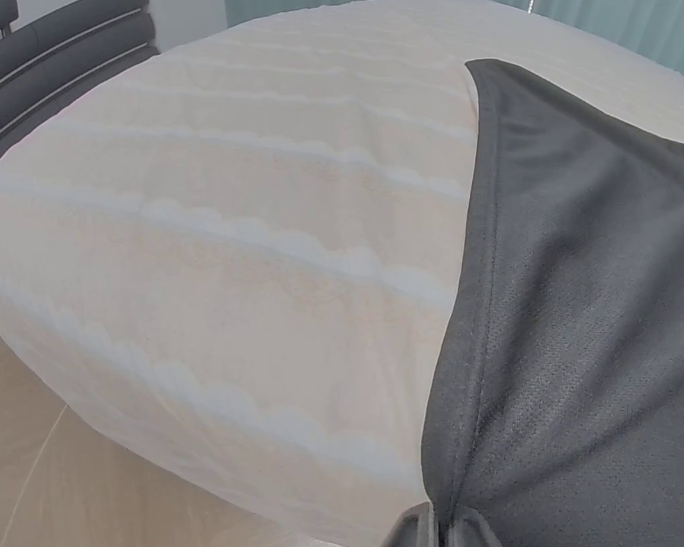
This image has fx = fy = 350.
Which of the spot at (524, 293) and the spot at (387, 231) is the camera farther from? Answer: spot at (387, 231)
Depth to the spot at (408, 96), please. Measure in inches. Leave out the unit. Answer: 11.2
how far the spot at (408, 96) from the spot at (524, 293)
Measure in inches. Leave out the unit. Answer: 8.9
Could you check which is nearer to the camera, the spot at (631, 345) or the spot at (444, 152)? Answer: spot at (631, 345)
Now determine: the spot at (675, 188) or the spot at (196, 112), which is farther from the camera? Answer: spot at (196, 112)
